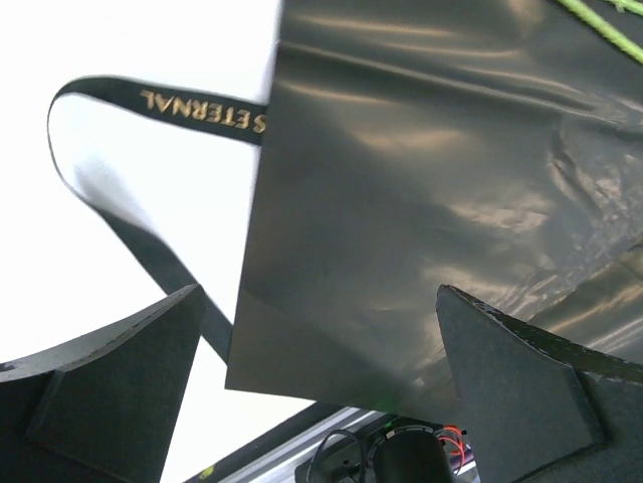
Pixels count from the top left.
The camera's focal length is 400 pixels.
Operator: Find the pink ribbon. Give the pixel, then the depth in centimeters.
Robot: I don't see the pink ribbon anywhere in the frame.
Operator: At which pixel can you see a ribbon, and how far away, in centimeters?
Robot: x=202, y=101, 23 cm
